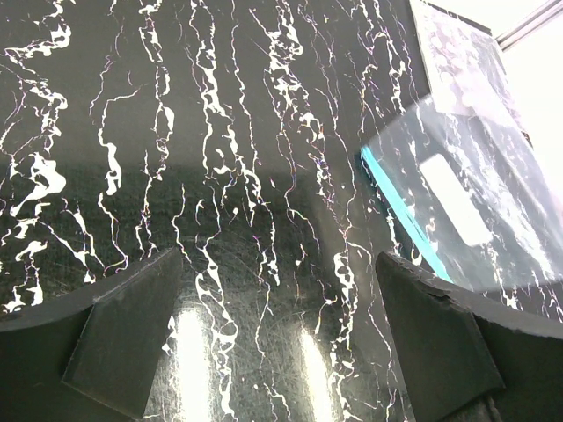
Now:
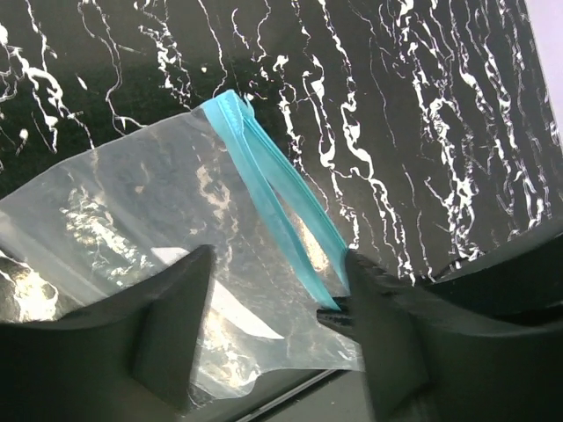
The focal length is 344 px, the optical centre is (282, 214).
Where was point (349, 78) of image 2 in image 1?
[431, 207]
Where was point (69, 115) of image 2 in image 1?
[262, 203]
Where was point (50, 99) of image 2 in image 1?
[253, 191]
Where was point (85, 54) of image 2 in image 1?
[277, 165]
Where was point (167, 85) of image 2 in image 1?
[321, 193]
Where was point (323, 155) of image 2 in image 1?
[414, 260]
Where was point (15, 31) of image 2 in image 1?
[242, 146]
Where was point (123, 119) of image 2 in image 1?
[293, 211]
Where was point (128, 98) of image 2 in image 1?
[297, 198]
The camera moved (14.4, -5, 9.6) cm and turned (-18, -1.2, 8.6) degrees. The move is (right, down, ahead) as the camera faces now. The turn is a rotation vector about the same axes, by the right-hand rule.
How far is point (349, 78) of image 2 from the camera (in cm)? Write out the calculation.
Match in image 1: (431, 207)
Lens distortion: small
Without the rotation = (431, 207) rotated by (18, 1.2, -8.6) degrees = (439, 69)
Parallax in x = 439 - 349 = 90 px
Pixels from centre = 439 - 282 = 157 px
Depth = (focal length * move right - pixels from centre * move ahead) / parallax = (344 * 14.4 - 157 * 9.6) / 90 = (4953.6 - 1507.2) / 90 = 3446.4 / 90 = 38.3 cm
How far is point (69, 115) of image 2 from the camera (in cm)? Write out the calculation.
Match in image 1: (262, 203)
Lens distortion: small
Without the rotation = (262, 203) rotated by (18, 1.2, -8.6) degrees = (258, 93)
Parallax in x = 258 - 69 = 189 px
Pixels from centre = 258 - 282 = -24 px
Depth = (focal length * move right - pixels from centre * move ahead) / parallax = (344 * 14.4 - (-24) * 9.6) / 189 = (4953.6 - (-230.4)) / 189 = 5184 / 189 = 27.4 cm
